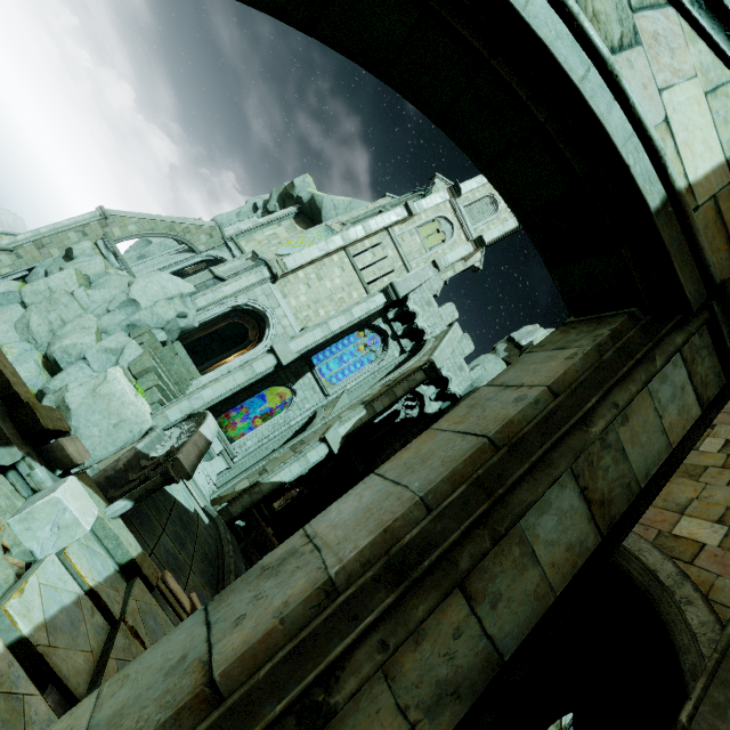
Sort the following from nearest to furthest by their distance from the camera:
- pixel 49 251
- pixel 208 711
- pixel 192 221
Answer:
pixel 208 711 → pixel 49 251 → pixel 192 221

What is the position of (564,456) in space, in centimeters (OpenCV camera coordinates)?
(89, 41, 164)

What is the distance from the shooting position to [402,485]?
5.61 ft

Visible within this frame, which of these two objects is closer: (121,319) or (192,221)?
(121,319)

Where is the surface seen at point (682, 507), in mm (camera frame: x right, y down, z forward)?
(4770, 2132, 5480)

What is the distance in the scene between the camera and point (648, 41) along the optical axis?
2.18 m

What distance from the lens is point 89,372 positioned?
14.4 metres

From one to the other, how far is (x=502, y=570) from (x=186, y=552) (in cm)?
748

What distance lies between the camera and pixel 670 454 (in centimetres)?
201

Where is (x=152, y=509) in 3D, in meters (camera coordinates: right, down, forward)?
(-3.95, 2.68, 6.77)

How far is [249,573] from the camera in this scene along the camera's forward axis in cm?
167

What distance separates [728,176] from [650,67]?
0.97 m

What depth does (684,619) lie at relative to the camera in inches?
163

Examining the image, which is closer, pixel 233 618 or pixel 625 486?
pixel 233 618

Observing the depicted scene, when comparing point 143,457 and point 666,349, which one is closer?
point 666,349

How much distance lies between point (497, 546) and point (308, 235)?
2302cm

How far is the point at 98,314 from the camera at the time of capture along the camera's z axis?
53.4ft

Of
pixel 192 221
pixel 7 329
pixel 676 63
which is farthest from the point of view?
pixel 192 221

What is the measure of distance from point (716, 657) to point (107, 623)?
5.41 meters

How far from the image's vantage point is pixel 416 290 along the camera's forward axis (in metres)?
23.2

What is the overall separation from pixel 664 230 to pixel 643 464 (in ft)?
4.39

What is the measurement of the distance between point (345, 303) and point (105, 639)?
20232 millimetres

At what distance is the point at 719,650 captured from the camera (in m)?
3.04
